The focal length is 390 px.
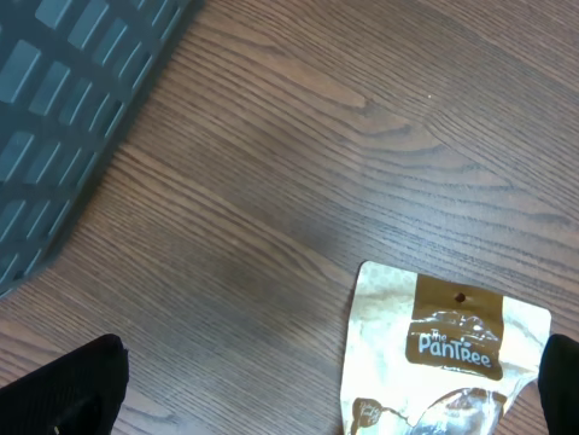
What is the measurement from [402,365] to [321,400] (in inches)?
2.84

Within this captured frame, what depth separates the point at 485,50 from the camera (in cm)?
29.4

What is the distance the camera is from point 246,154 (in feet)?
1.002

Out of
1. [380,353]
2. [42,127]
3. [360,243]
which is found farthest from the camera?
[360,243]

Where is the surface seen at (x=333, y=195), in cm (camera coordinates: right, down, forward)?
(3.4, -1.7, 30.1)

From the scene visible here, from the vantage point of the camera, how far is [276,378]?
0.302m

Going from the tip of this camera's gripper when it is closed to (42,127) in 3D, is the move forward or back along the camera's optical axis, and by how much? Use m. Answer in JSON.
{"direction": "forward", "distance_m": 0.106}

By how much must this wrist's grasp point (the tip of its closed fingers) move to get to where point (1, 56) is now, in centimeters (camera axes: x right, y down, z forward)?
(-11.6, -9.5, 6.2)

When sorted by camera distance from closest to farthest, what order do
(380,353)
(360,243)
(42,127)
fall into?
(42,127) → (380,353) → (360,243)

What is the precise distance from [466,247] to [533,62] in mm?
157

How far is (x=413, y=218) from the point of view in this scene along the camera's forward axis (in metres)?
0.297

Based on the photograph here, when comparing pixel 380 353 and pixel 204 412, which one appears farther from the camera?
pixel 204 412

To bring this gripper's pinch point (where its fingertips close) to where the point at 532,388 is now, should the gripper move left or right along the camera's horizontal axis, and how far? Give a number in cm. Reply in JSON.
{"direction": "right", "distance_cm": 4.7}

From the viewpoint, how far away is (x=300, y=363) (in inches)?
11.86

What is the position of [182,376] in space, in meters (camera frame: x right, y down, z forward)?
(-0.081, 0.121, 0.307)

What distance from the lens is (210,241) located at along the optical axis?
306 mm

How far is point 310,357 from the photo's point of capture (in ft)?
0.987

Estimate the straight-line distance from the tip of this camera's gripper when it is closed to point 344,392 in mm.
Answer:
218

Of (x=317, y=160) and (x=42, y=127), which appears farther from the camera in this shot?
(x=317, y=160)

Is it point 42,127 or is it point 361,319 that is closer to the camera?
point 42,127

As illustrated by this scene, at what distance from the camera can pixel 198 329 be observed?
0.307m

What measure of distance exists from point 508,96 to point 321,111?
0.487 ft

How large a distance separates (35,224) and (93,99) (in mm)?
82

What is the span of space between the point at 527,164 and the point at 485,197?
0.043 metres

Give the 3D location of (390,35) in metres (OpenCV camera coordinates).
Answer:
(0.079, -0.142, 0.300)

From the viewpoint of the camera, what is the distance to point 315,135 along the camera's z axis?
0.992 ft

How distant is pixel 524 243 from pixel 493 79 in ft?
0.432
